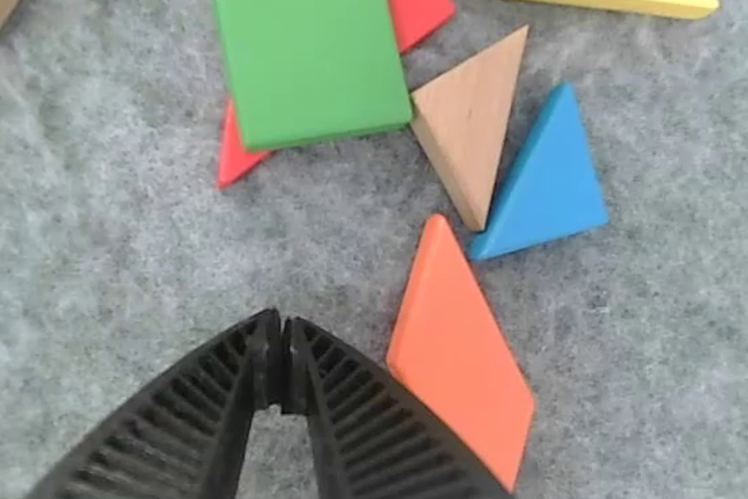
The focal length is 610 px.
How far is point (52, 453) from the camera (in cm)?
12.5
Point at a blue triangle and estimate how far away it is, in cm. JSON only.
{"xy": [550, 200], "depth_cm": 14.0}
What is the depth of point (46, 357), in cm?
12.5
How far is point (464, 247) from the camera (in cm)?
14.5
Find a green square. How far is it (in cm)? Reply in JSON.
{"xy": [312, 61], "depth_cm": 12.3}
